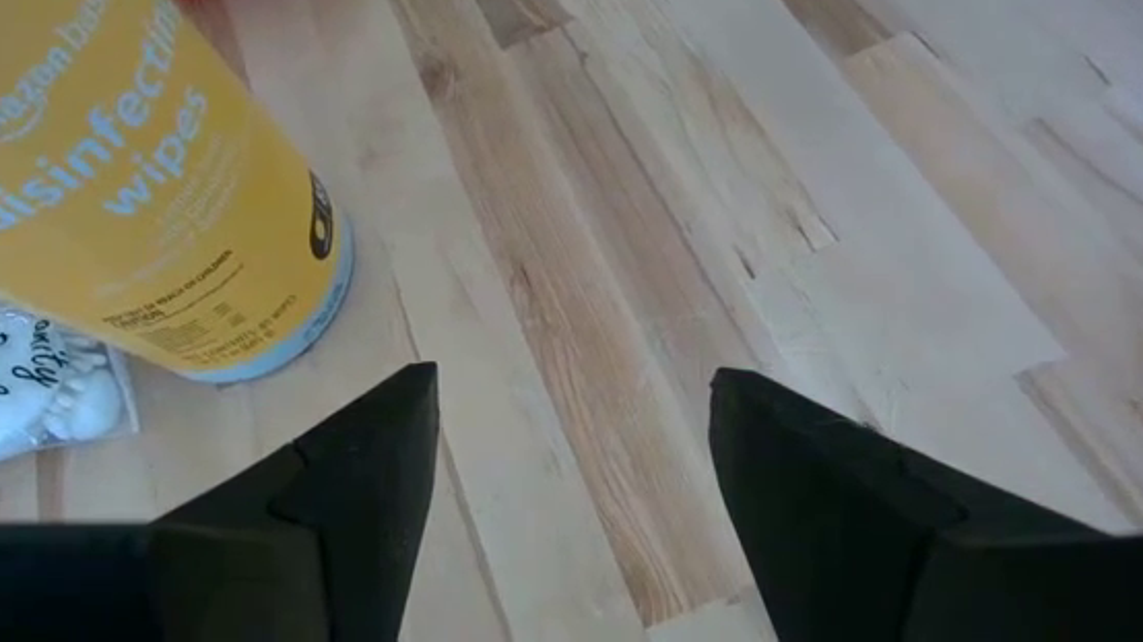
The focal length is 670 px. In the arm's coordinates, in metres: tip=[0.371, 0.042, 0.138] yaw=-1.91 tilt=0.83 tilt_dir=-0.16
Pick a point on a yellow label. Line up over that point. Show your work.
Yellow label: pixel (77, 168)
Spot straight below the gripper: (620, 505)
Gap right in the image ≈ -0.123 m
Gap up in the image ≈ 0.066 m
Image right, in the arm's axes = (cos(yaw), sin(yaw)) = (cos(-1.91), sin(-1.91)) = (-0.333, -0.943)
Image up, in the arm's axes = (-sin(yaw), cos(yaw)) = (0.943, -0.333)
Move = gap right × image right + gap up × image up = -0.123 × (-0.333, -0.943) + 0.066 × (0.943, -0.333) = (0.103, 0.094) m
New position = tip + move = (0.371, 0.042) + (0.103, 0.094) = (0.474, 0.136) m
Distance to move = √(0.103² + 0.094²) = 0.139 m
Lined up before the move (within 0.02 m)? 0.139 ≥ 0.02, so no
